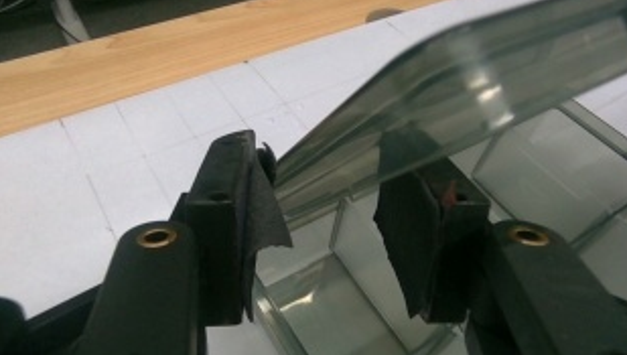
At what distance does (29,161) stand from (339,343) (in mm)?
186

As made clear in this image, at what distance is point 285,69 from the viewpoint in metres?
0.300

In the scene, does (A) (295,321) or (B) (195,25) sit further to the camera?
(B) (195,25)

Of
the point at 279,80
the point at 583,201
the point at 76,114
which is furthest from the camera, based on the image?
the point at 279,80

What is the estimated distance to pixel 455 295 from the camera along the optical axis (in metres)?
0.083

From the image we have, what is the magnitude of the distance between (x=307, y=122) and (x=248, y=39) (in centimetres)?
12.1

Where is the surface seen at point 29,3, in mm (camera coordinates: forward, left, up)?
(1521, 994, 611)

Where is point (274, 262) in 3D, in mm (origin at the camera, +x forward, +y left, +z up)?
(203, 18, -40)

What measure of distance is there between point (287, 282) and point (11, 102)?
0.225 metres

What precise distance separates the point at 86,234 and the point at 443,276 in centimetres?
18.0

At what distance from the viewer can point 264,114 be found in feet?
0.884

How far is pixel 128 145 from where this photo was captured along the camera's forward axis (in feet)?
0.796

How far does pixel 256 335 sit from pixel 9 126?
21.2 cm

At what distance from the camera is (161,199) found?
8.73 inches

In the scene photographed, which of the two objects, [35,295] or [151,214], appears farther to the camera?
[151,214]

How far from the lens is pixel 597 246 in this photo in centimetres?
19.9

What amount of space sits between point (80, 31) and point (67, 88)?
1359 millimetres

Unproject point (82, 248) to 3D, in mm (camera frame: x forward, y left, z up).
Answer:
(199, 108, -33)

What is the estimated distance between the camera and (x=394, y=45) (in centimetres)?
33.1

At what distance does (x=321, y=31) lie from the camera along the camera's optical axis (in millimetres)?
367

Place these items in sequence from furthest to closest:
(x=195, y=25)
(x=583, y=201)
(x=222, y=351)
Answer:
(x=195, y=25) → (x=583, y=201) → (x=222, y=351)

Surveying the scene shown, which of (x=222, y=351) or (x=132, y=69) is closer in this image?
(x=222, y=351)

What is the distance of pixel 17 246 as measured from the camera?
0.196 meters
